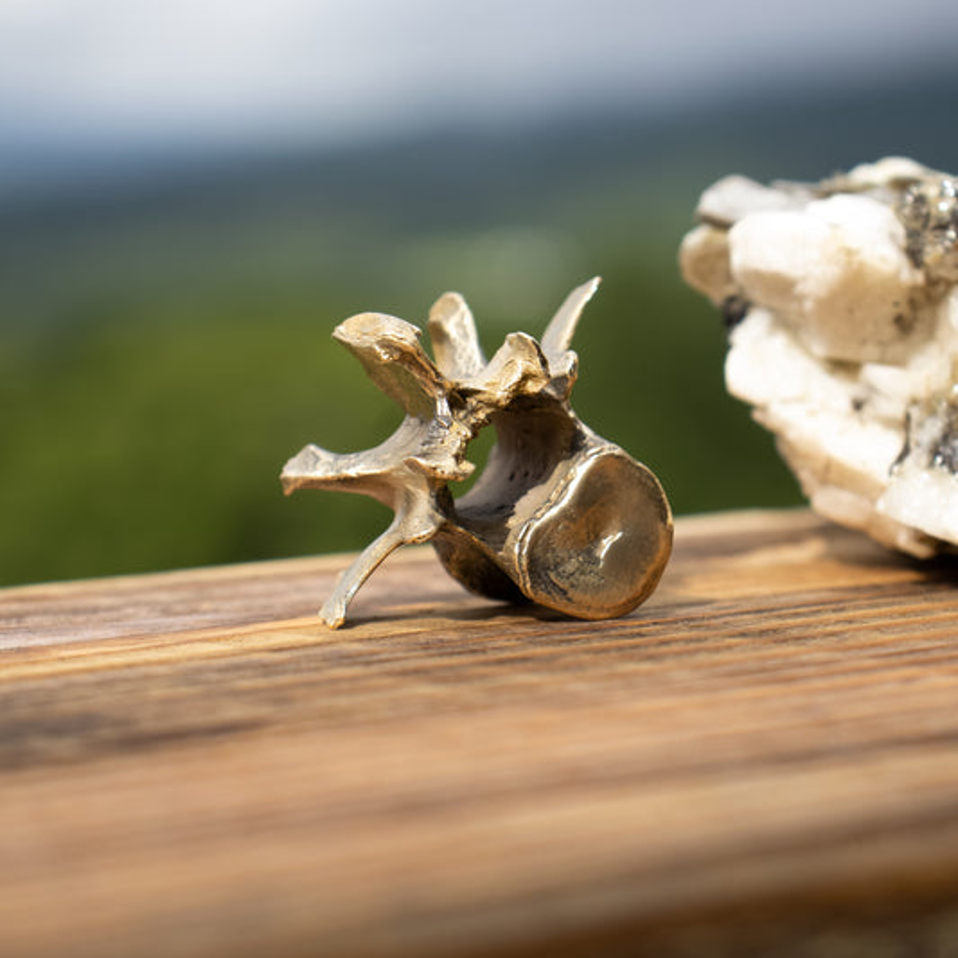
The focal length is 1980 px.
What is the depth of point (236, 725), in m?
0.281
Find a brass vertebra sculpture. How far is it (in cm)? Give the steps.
Pixel: (525, 484)
Edges: (335, 337), (655, 585)
Span in the image = sqrt((655 - 335)**2 + (585 - 337)**2) = 405 px
Physical span ~ 6.8 cm
Depth = focal length * physical span / span in the image = 1980 * 6.8 / 405 = 33.2 cm
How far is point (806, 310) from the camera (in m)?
0.371
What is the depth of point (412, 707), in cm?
28.8
